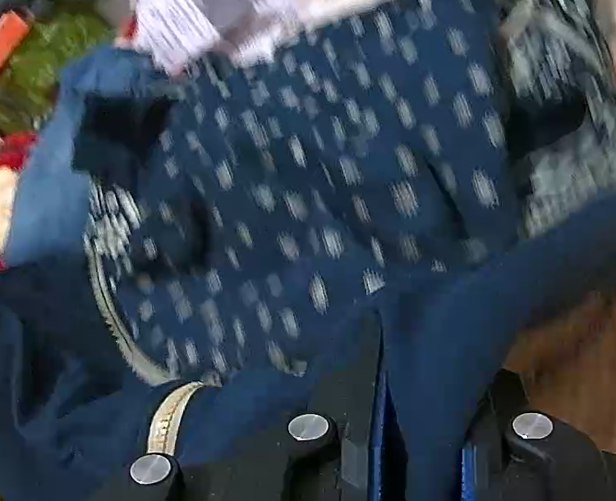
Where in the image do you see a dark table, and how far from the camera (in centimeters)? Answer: I can't see the dark table here.
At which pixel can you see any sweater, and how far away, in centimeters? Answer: (x=326, y=195), 28.3 centimeters
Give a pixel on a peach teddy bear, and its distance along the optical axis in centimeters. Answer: I can't answer that: there isn't a peach teddy bear in the photo.
